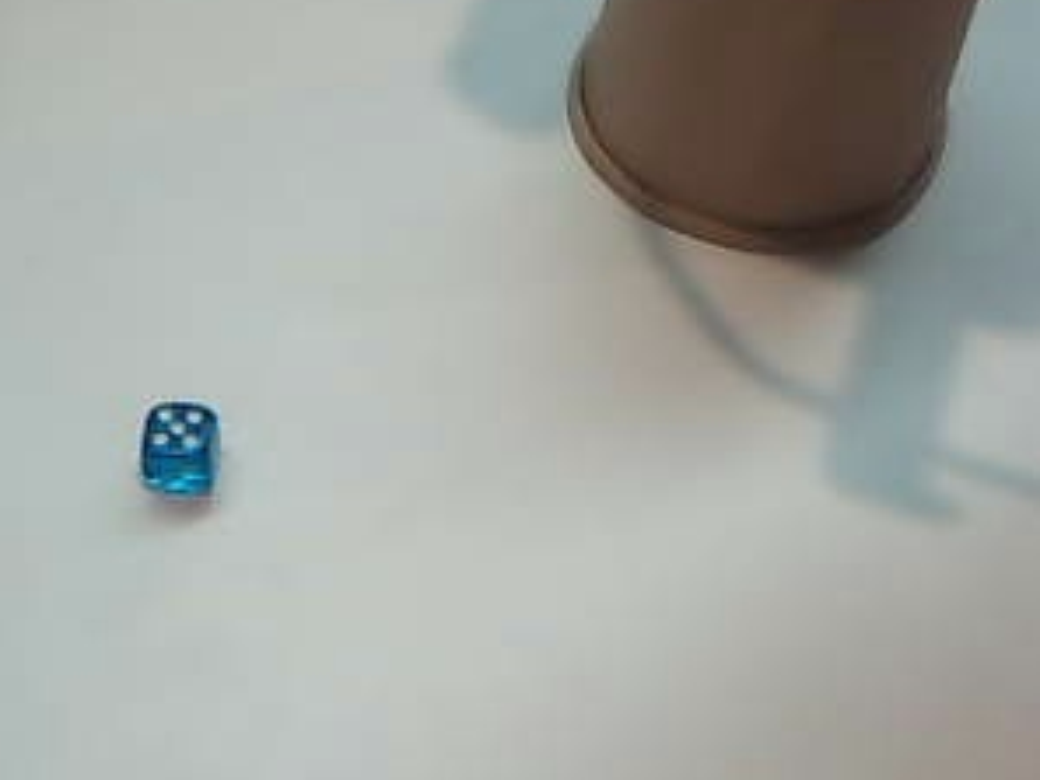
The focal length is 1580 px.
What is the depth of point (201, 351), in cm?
28.4
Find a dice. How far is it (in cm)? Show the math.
Location: (180, 431)
Opposite edges: (180, 403), (180, 498)
Span in pixels = 498 - 403 = 95 px
Physical span ~ 1.6 cm
Depth = focal length * physical span / span in pixels = 1580 * 1.6 / 95 = 26.6 cm
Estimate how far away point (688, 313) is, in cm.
28.9
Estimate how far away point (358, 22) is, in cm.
33.1
